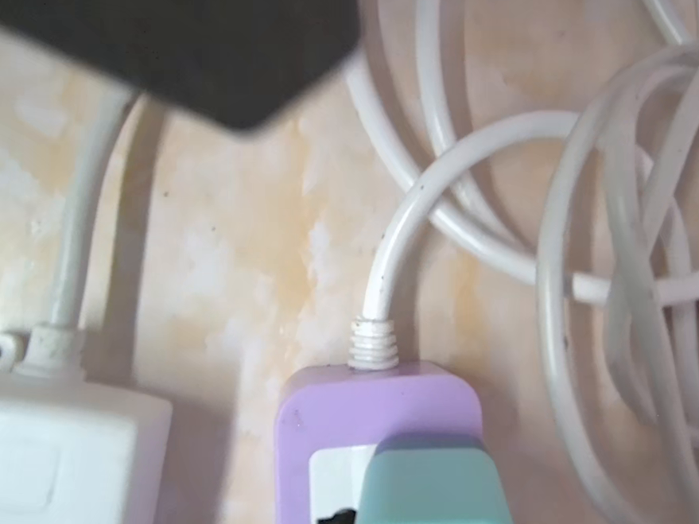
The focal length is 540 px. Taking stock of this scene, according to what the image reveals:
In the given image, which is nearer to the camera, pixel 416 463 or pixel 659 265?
pixel 416 463

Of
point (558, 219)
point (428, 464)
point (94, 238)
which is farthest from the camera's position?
point (94, 238)

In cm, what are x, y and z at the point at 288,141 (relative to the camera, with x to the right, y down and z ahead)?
(-1.5, -3.1, 15.7)

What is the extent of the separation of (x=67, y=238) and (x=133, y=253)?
0.057ft

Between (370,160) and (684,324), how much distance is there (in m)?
0.106

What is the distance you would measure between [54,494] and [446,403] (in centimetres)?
8.3

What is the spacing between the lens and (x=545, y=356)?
0.408 feet

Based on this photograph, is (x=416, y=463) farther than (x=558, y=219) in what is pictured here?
No

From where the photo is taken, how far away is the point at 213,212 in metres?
0.154

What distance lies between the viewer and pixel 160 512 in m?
0.146

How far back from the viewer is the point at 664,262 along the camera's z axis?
0.145 metres

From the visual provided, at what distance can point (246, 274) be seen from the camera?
153mm

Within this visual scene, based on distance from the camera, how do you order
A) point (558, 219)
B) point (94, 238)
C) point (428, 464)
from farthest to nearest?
point (94, 238), point (558, 219), point (428, 464)

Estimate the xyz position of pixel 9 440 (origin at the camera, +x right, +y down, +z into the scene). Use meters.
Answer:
(-0.066, 0.034, 0.118)

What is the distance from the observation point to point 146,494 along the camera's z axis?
0.431 ft

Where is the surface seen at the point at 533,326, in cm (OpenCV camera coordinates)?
(5.7, 1.9, 15.6)

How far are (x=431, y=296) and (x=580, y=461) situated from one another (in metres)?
0.059

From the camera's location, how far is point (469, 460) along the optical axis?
95 millimetres

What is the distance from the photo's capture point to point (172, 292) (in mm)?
151

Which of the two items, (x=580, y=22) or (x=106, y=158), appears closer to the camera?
(x=106, y=158)

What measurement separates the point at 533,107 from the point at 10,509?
0.161m

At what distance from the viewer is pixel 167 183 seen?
15.4cm

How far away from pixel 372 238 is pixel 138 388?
0.072 m
